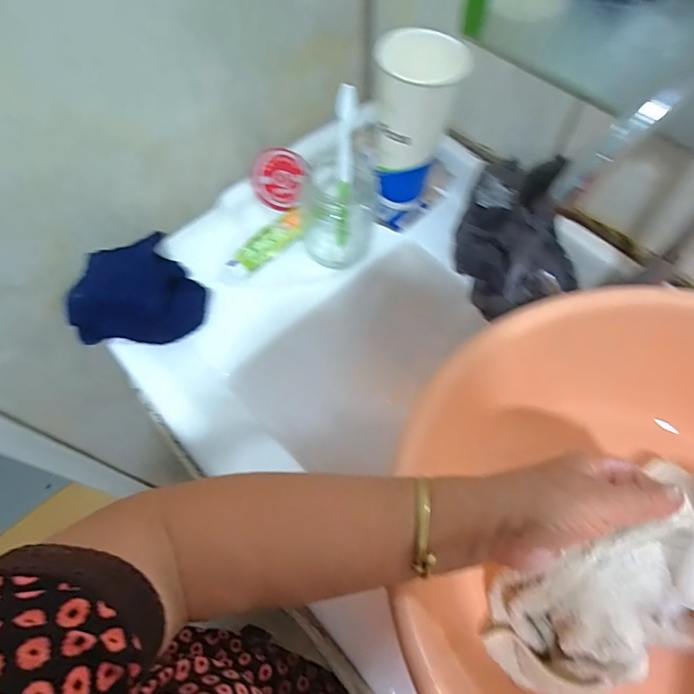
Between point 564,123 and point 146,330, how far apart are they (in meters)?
0.48

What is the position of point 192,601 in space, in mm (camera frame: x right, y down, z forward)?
(-81, 132, 233)

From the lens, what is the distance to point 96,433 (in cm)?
69.6

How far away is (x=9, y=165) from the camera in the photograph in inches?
16.21

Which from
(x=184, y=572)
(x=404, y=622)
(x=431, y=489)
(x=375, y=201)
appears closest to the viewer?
(x=184, y=572)

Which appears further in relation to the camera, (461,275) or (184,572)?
(461,275)

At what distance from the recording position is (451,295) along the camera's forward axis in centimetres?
52.9

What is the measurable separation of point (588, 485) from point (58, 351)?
1.974 feet

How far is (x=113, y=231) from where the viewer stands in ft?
1.65

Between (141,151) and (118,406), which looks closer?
(141,151)

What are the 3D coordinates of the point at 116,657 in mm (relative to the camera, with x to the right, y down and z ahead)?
(-91, 122, 176)

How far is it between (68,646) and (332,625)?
249 mm

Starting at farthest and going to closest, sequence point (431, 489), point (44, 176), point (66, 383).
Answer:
point (66, 383), point (44, 176), point (431, 489)

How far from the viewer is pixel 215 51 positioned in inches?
17.80

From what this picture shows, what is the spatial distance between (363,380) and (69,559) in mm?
356

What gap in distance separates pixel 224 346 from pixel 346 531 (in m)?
0.28

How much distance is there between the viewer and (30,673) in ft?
0.50

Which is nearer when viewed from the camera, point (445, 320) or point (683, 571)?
point (683, 571)

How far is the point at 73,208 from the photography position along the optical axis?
0.47m

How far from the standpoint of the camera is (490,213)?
496 millimetres

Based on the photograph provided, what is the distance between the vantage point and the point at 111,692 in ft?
0.57

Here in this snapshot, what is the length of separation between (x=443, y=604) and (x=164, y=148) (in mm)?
535

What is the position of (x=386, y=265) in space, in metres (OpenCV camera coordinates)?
(0.046, -0.096, 0.528)
